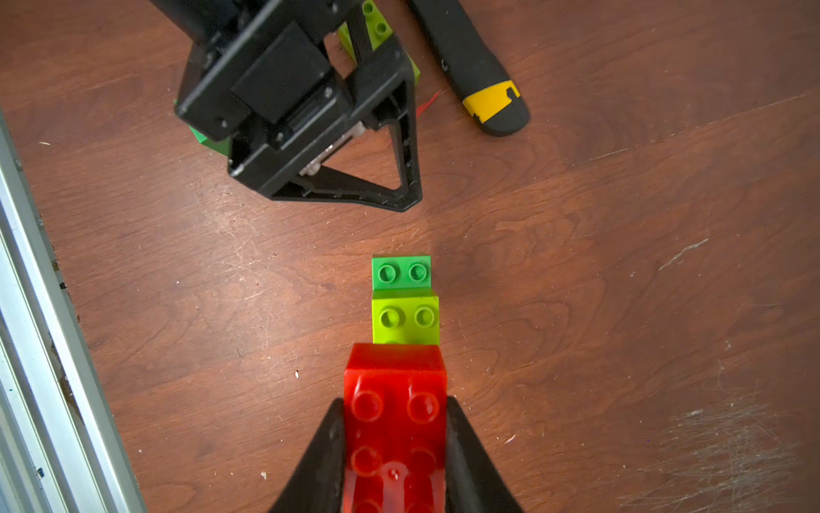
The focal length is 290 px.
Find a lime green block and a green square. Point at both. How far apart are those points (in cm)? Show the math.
Lime green block: at (405, 311), depth ≈ 13.1 cm
Green square: at (397, 271), depth ≈ 14.7 cm
Offset across the image ≈ 1.6 cm
Depth offset = 14.7 − 13.1 = 1.6 cm
Straight-line distance = √(offset across the image² + depth offset²) = √(1.6² + 1.6²) = 2.3 cm
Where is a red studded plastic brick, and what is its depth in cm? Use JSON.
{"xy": [394, 376], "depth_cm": 8.4}
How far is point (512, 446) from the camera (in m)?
0.268
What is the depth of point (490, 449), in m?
0.266
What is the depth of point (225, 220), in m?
0.236
